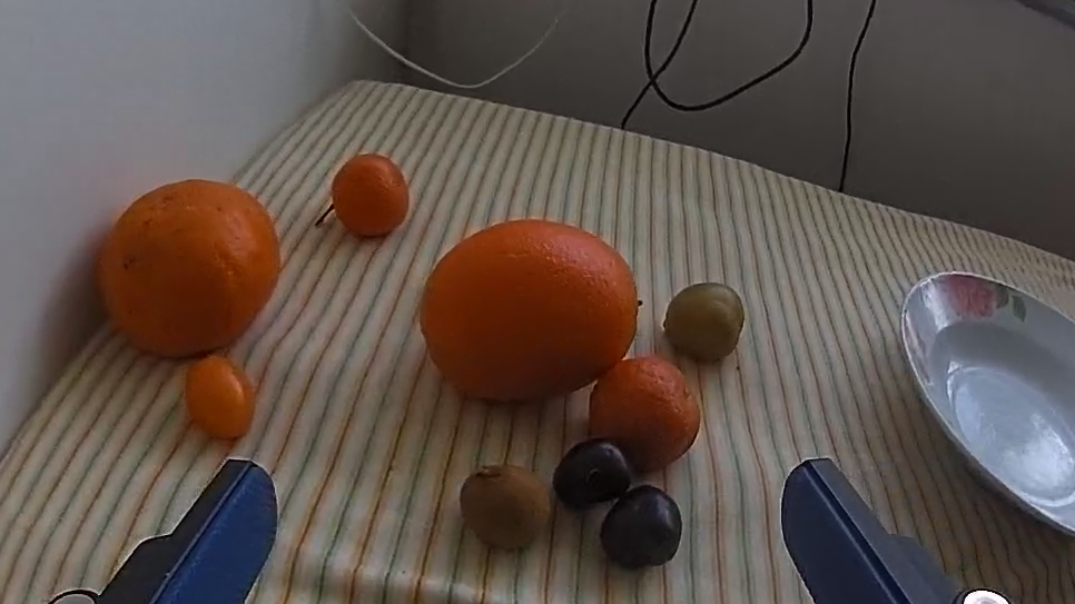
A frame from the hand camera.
Want the greenish plum farther from the image centre? Push it from which side, left or right?

left

If the small mandarin seen at <370, 195> and the greenish plum got mixed up and traded places, where would the small mandarin seen at <370, 195> sit relative to the greenish plum afterward, left or right?

right

Sharing only one half of the picture, left or right, which half would mostly show the orange seen at <188, 266>?

left

Could the robot's hand less easily wrap fully around the orange seen at <188, 266> than around the greenish plum?

yes

Suppose someone rolled the tangerine seen at <646, 412> directly at the orange seen at <188, 266>. Would it head toward the right or left of the photo?

left

Which of the orange seen at <188, 266> or the greenish plum would be the wrong answer to 'which is bigger in real life?'

the greenish plum

